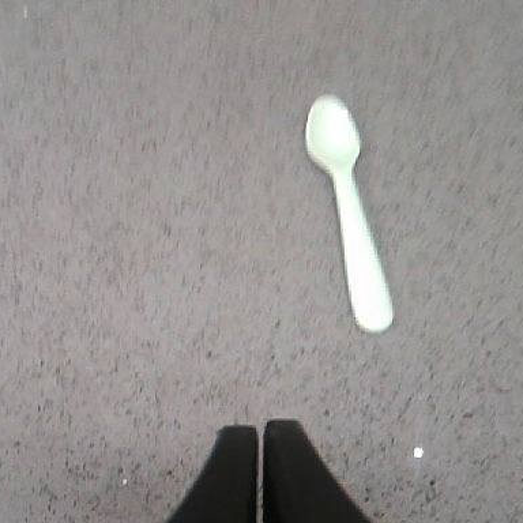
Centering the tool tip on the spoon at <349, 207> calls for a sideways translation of 2 in right.
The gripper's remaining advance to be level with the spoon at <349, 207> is 11 in.
